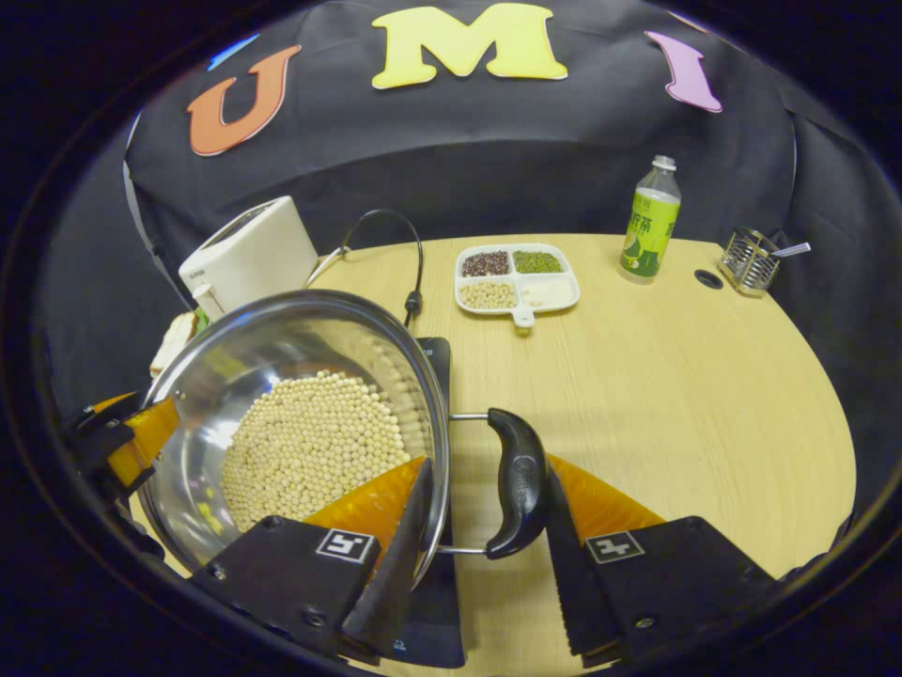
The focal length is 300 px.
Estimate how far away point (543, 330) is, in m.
0.344
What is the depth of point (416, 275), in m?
0.423
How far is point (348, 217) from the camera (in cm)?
50.3
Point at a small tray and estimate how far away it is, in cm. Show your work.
Position in the image: (528, 280)
Opposite edges: (455, 285), (578, 285)
Span in the image = 578 − 455 = 123 px
Real span ≈ 16.2 cm
Depth = focal length × real span / span in the image = 300 × 16.2 / 123 = 39.5 cm
